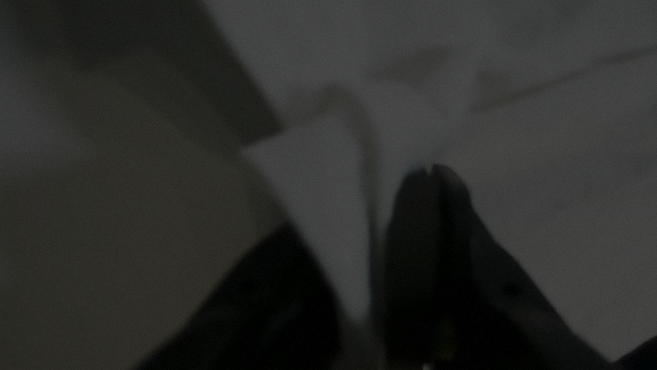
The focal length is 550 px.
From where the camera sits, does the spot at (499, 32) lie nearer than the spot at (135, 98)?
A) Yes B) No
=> B
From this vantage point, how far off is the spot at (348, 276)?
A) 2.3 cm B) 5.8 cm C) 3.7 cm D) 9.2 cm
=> D
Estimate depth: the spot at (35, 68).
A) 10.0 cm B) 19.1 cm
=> A
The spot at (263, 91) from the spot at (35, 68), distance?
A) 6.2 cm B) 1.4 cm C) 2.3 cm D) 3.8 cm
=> D
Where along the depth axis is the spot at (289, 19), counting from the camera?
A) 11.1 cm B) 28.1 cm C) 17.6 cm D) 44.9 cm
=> A
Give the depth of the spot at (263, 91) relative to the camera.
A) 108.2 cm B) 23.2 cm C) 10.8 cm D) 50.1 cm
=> C
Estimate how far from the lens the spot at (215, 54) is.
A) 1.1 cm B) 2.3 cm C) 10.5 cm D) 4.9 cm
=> C
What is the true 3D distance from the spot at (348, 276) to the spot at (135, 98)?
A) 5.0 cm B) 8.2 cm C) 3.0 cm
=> A
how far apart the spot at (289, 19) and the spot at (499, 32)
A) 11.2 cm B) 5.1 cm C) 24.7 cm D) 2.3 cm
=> B
